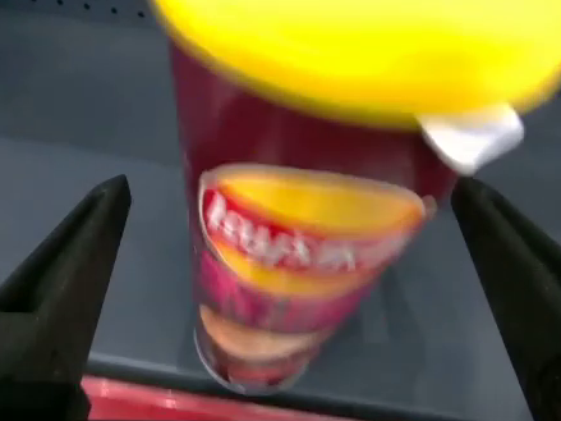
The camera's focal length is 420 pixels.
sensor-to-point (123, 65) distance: 0.354 metres
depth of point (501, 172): 0.343 metres
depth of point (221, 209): 0.089 metres
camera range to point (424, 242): 0.290 metres
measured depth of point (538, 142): 0.372 metres
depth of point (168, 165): 0.298 metres
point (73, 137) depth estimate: 0.301 metres
